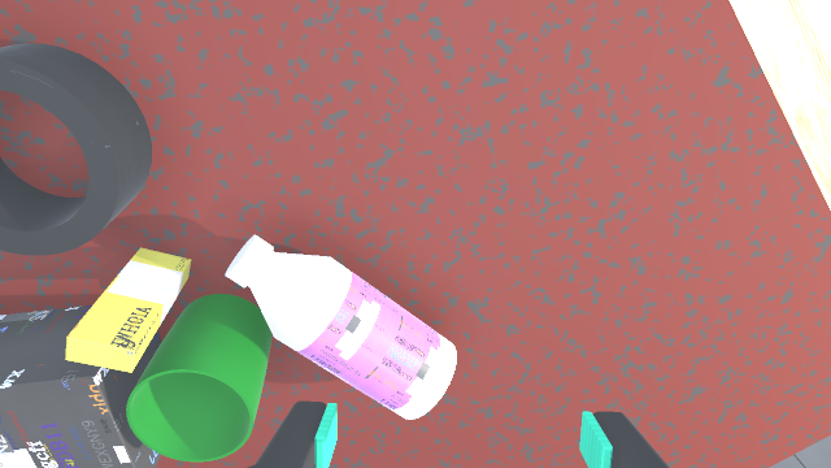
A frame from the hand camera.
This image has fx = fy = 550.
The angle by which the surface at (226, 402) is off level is 88 deg.
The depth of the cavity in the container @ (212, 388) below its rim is 74 millimetres.
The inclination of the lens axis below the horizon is 64 deg.
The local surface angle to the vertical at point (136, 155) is 0 deg.
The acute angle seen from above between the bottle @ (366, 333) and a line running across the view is 42 deg.
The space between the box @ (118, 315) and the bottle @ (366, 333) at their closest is 31 millimetres.
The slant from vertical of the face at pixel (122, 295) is 0 deg.
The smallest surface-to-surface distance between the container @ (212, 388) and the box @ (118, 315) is 14 millimetres.
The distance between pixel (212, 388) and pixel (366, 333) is 133 millimetres.
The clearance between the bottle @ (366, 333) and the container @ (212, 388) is 14 millimetres.
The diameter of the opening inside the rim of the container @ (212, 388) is 67 millimetres.
